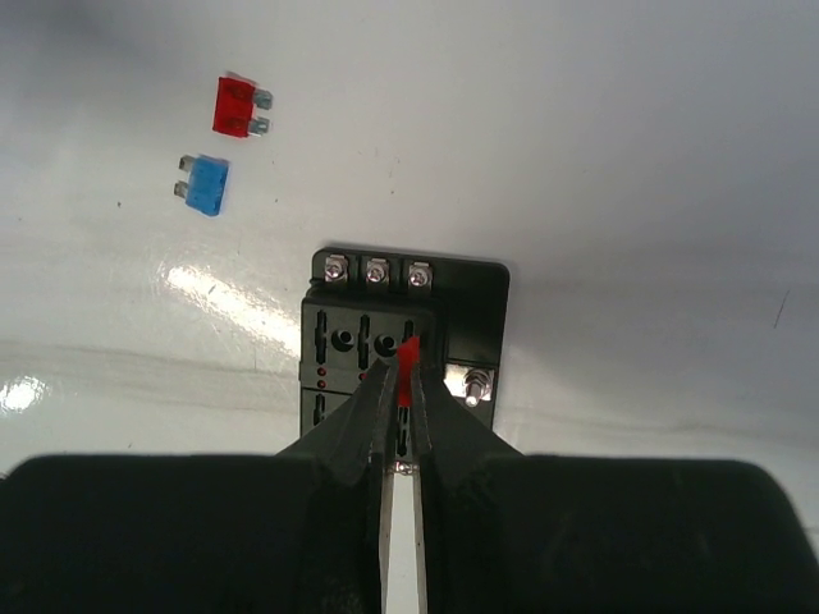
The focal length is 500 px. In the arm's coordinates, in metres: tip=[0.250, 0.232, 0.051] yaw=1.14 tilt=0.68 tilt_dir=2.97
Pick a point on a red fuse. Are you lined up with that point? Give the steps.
Red fuse: at (237, 96)
Where the gripper would land if lowered straight down: (409, 350)
Offset right in the image: about -0.063 m
Offset up in the image: about 0.085 m
Image right, in the arm's axes = (cos(yaw), sin(yaw)) = (cos(1.14), sin(1.14)) = (0.418, 0.909)
Image up, in the arm's axes = (-sin(yaw), cos(yaw)) = (-0.909, 0.418)
Move = offset right * image right + offset up * image up = -0.063 * (0.418, 0.909) + 0.085 * (-0.909, 0.418) = (-0.104, -0.022) m
Target = tip + move = (0.250, 0.232) + (-0.104, -0.022) = (0.146, 0.210) m
Distance to move = sqrt((-0.104)^2 + (-0.022)^2) = 0.106 m
Lined up (within 0.02 m)? 0.106 >= 0.02, so no
